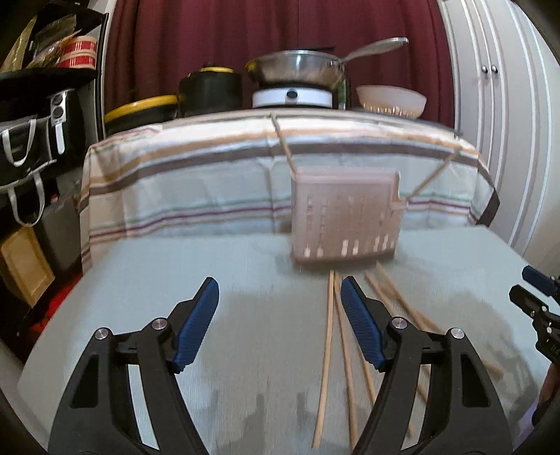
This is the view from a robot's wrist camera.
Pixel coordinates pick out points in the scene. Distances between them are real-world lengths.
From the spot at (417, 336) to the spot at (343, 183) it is 23.0 cm.
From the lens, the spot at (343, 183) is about 26.9 cm away.
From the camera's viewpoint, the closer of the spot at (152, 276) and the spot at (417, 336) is the spot at (417, 336).
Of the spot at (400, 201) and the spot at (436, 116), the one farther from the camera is the spot at (436, 116).
